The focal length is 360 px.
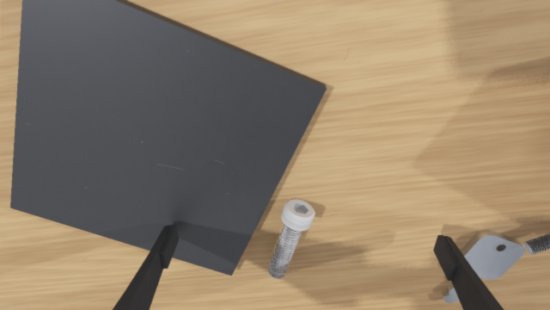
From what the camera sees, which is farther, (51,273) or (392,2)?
(51,273)

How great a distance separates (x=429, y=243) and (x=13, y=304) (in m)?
0.208

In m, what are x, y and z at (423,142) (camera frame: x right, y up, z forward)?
(0.055, 0.005, 0.135)

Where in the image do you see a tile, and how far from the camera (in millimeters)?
(150, 128), 129 millimeters

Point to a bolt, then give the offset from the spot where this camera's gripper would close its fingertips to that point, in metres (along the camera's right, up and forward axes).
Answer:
(291, 231), offset (-0.006, 0.003, -0.003)

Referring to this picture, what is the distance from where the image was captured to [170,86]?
4.77 inches

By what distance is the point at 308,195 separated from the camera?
0.148 meters

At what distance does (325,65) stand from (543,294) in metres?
0.155

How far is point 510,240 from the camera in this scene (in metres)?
0.153

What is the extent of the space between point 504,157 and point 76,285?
0.199 m

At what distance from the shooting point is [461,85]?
12.4 centimetres

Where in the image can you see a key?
(488,257)

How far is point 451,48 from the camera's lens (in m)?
0.118

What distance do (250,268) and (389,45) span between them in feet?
0.371

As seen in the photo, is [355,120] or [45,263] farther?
[45,263]

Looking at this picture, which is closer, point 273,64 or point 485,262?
point 273,64

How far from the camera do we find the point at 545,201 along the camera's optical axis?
0.146m

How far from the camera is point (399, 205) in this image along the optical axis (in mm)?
149

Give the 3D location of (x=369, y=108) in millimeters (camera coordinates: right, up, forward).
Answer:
(34, 16, 129)

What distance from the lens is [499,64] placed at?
120 millimetres
